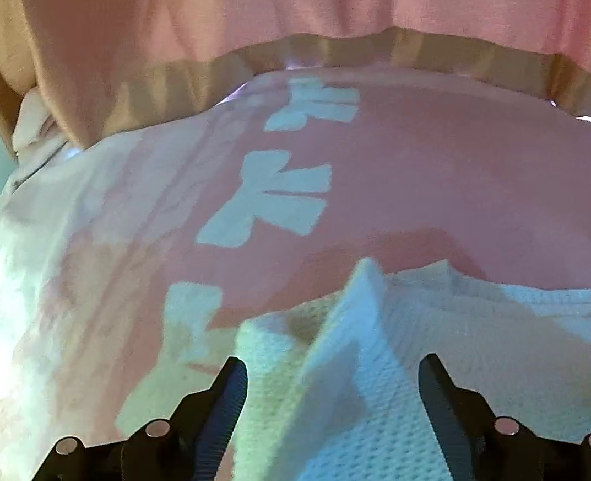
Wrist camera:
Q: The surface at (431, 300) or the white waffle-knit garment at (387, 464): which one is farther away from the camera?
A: The surface at (431, 300).
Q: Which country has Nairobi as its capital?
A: Kenya
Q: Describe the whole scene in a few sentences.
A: A pale, textured piece of fabric lies bunched up on a pinkish surface with light bow-like shapes on it. Pink and tan cloth hangs along the top, and black gripper parts reach in from the bottom edge.
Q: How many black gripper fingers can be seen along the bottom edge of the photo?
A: There are two black gripper fingers.
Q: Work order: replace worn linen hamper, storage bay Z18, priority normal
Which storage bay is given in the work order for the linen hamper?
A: The storage bay given is Z18.
